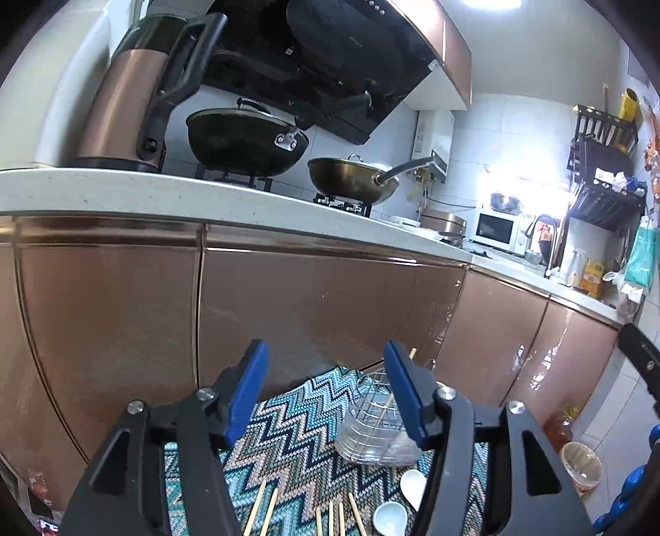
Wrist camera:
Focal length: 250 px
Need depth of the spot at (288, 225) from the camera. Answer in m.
Around 0.352 m

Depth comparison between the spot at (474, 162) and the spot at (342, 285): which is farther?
The spot at (474, 162)

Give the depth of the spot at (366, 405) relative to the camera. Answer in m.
Around 0.312 m

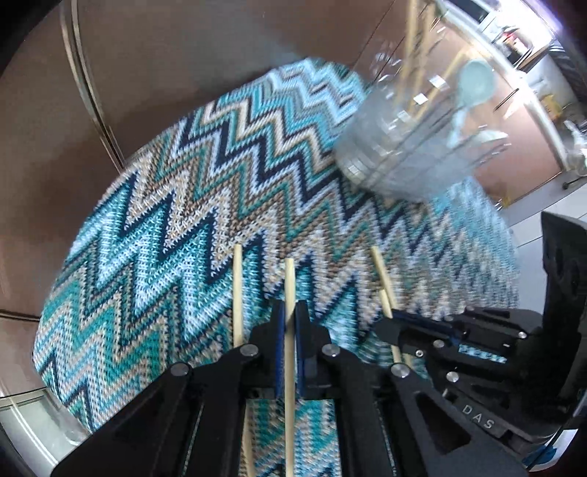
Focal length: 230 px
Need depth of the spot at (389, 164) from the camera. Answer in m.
Around 0.163 m

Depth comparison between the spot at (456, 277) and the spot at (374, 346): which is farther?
The spot at (456, 277)

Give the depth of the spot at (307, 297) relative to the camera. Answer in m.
Around 0.152 m

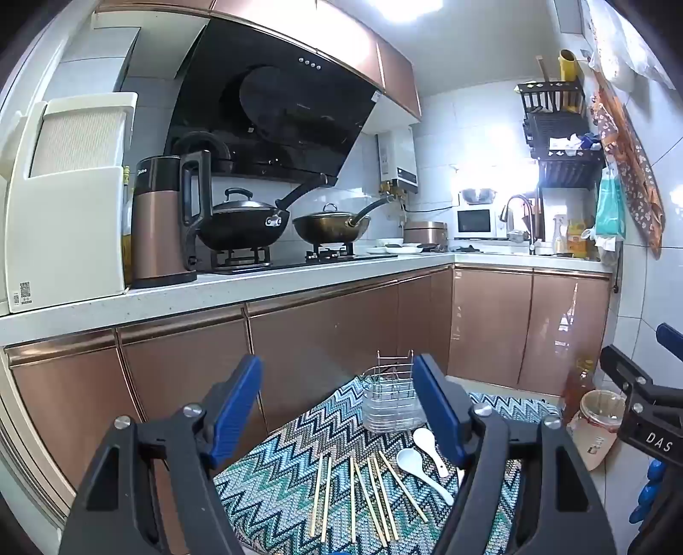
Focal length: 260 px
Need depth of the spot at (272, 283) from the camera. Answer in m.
Around 0.527 m

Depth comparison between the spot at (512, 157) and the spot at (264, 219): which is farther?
The spot at (512, 157)

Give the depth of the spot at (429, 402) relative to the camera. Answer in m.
Around 0.096 m

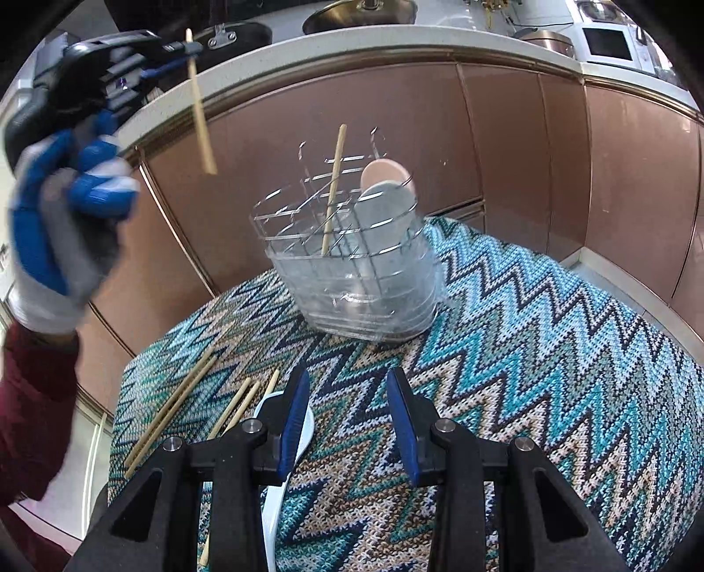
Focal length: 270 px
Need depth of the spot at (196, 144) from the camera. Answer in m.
Around 0.296 m

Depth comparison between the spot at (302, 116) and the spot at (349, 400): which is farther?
The spot at (302, 116)

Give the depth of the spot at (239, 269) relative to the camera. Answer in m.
Around 0.429 m

